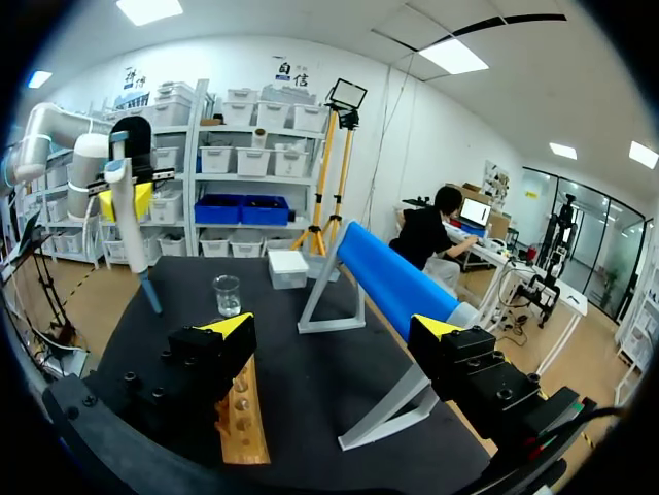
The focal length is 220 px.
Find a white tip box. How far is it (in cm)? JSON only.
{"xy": [288, 268], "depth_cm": 61.0}
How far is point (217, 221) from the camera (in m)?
1.657
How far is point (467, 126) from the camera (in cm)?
278.2
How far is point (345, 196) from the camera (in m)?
2.587
